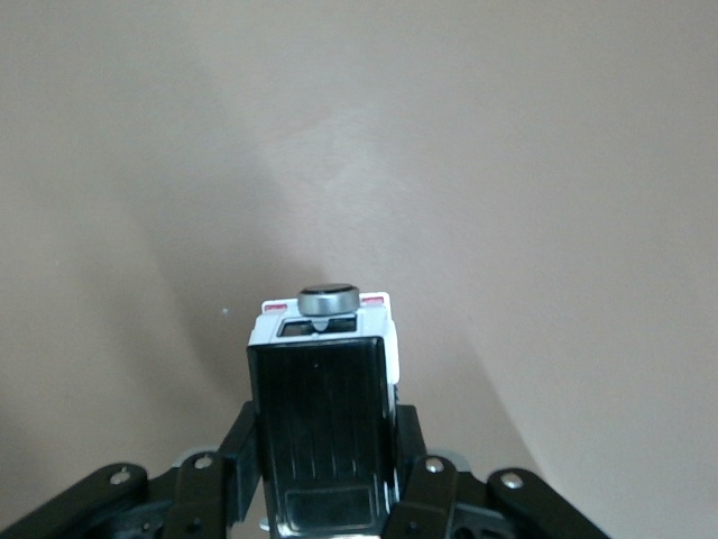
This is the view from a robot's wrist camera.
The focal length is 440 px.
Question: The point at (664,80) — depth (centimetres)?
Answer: 27.8cm.

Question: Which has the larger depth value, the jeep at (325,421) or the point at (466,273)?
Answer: The point at (466,273).

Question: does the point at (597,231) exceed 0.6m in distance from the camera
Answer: No.

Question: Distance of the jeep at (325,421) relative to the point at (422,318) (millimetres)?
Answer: 138mm.

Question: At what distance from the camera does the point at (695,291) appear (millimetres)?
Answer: 288mm.

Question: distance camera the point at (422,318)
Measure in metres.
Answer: 0.266m.

